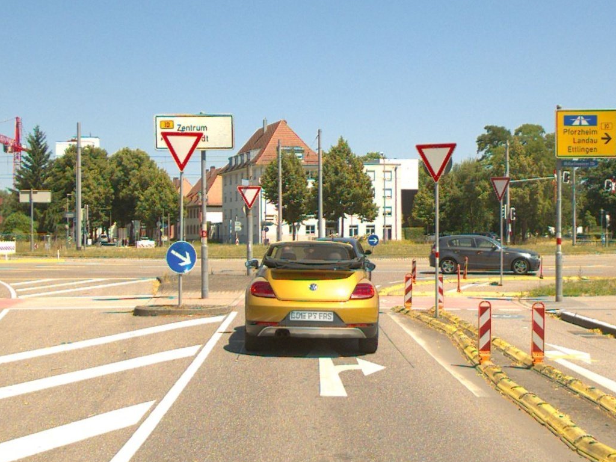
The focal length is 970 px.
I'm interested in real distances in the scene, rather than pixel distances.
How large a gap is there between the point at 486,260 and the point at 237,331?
21913mm

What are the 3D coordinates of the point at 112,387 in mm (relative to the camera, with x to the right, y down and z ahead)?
(-1986, 1519, 9937)

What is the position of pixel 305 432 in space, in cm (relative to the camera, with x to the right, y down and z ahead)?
(-2, 154, 779)

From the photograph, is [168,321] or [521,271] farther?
[521,271]

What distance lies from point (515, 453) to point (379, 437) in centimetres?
109

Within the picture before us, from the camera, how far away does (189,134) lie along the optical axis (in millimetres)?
22834

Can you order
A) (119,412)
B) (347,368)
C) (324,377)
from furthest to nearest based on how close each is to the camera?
(347,368) > (324,377) > (119,412)

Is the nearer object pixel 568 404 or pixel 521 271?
pixel 568 404

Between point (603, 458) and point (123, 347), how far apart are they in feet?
27.0

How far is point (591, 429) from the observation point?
7.85 m

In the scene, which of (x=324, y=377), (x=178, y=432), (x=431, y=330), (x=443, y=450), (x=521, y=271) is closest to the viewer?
(x=443, y=450)

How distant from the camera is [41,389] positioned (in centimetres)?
991

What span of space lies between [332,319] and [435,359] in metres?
1.38

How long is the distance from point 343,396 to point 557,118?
15.3 metres

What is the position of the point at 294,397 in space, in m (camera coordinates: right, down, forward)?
(-0.13, 1.51, 9.27)

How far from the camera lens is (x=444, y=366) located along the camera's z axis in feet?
38.3

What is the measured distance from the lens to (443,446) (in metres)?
7.18

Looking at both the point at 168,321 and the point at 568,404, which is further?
the point at 168,321

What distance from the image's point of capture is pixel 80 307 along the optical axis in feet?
72.0

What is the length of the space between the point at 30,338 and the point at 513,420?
29.9ft

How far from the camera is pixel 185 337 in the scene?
47.5 ft

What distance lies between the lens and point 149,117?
22.6 meters

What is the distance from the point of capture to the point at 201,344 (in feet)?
44.5
